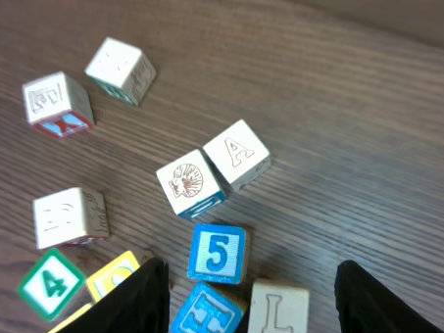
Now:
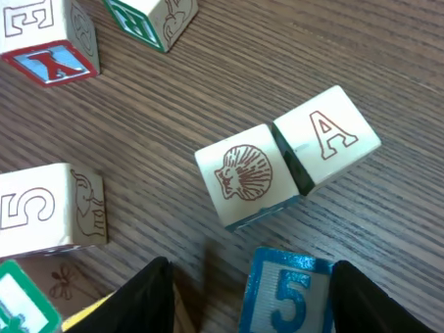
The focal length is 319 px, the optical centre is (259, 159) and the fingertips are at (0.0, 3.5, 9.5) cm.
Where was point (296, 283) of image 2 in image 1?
[220, 242]
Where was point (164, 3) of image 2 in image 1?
[130, 77]
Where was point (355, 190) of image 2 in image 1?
[269, 184]
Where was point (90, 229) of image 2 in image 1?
[98, 227]
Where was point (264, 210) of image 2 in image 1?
[199, 202]
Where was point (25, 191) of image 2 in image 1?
[56, 207]
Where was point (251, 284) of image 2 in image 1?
[194, 246]
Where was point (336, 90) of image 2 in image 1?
[240, 123]
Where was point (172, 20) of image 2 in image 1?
[138, 85]
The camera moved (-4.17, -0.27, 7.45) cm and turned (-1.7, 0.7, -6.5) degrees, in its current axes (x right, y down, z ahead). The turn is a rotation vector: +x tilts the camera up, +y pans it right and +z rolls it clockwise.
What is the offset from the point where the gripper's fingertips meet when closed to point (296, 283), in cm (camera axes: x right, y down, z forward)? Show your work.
Match in image 1: (220, 242)
Lens distortion: small
With the camera's turn undone = (220, 242) rotated by (1.7, -0.7, 6.5) degrees = (208, 227)
Shift in x = 208 - 296 = -88 px
Pixels from centre = 208 - 259 = -51 px
Depth = (focal length * move right - pixels from centre * move ahead) / shift = (319 * (-4.17) - (-51) * 7.45) / (-88) = (-1330.23 - (-379.95)) / (-88) = -950.28 / (-88) = 10.8 cm
Right of the camera = (x - centre x) * depth / focal length = (296 - 259) * 10.8 / 319 = 1.3 cm
Down from the camera = (y - centre y) * depth / focal length = (283 - 159) * 10.8 / 319 = 4.2 cm
Offset = (right, down, depth) - fingertips = (1.3, 4.2, 10.8) - (0.0, 3.5, 9.5) = (1.3, 0.7, 1.3) cm
Between the fingers? maybe
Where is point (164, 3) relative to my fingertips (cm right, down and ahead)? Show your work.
Match in image 1: (130, 77)
Lens distortion: small
With the camera's turn undone = (130, 77) rotated by (1.7, -0.7, 6.5) degrees = (135, 52)
Shift in y = 52 - 3 = 49 px
Pixels from centre = 52 - 159 = -107 px
Depth = (focal length * move down - pixels from centre * move ahead) / shift = (319 * (-0.27) - (-107) * 7.45) / 49 = (-86.13 - (-797.15)) / 49 = 711.02 / 49 = 14.5 cm
Right of the camera = (x - centre x) * depth / focal length = (164 - 259) * 14.5 / 319 = -4.3 cm
Down from the camera = (y - centre y) * depth / focal length = (3 - 159) * 14.5 / 319 = -7.1 cm
Offset = (right, down, depth) - fingertips = (-4.3, -7.1, 14.5) - (0.0, 3.5, 9.5) = (-4.3, -10.6, 5.0) cm
Between the fingers? no
